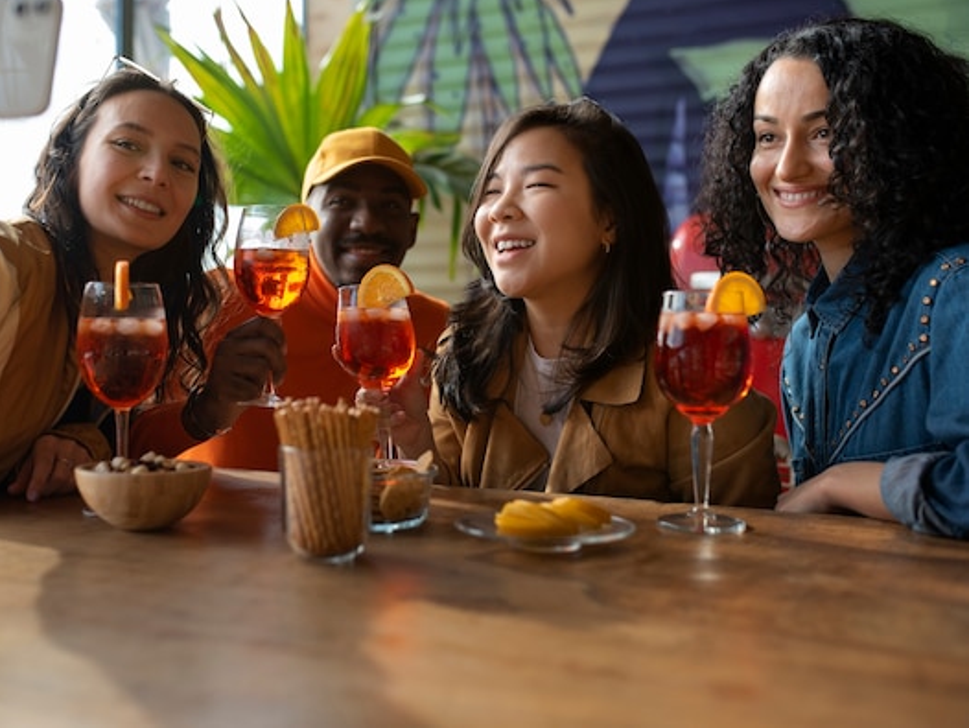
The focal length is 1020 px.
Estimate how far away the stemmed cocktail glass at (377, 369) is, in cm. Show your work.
Opposite edges: (390, 301), (378, 457)
True size ≈ 27.1 cm
Apparent size = √((390 - 378)² + (457 - 301)²) = 156 px
Distance from the camera = focal length × true size / apparent size = 1020 × 27.1 / 156 = 177.2 cm
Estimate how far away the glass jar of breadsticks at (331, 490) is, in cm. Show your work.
Opposite edges: (322, 401), (322, 561)
True size ≈ 18.6 cm
Apparent size = 561 - 401 = 160 px
Distance from the camera = focal length × true size / apparent size = 1020 × 18.6 / 160 = 118.6 cm
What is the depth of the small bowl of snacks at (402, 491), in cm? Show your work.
Opposite edges: (389, 459), (389, 535)
True size ≈ 10.3 cm
Apparent size = 535 - 459 = 76 px
Distance from the camera = focal length × true size / apparent size = 1020 × 10.3 / 76 = 138.2 cm
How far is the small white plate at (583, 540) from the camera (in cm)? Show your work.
Opposite edges: (458, 531), (636, 531)
True size ≈ 22.3 cm
Apparent size = 636 - 458 = 178 px
Distance from the camera = focal length × true size / apparent size = 1020 × 22.3 / 178 = 127.8 cm
